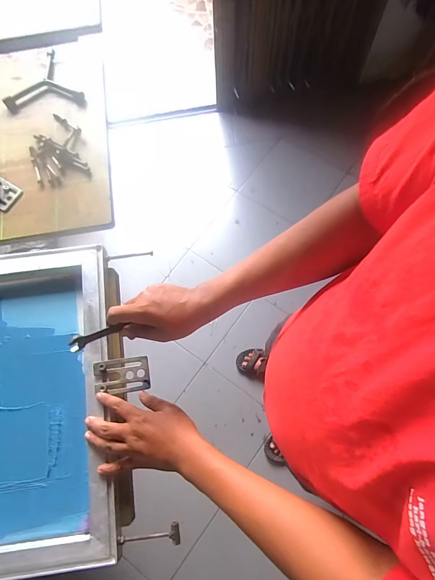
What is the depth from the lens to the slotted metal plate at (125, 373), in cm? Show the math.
Opposite edges: (94, 379), (149, 373)
Physical span parallel to the image plane ≈ 8.3 cm
Span in the image = √((149 - 94)² + (379 - 373)²) = 55 px
Focal length ≈ 320 px
Distance = focal length · physical span / span in the image = 320 · 8.3 / 55 = 48.3 cm
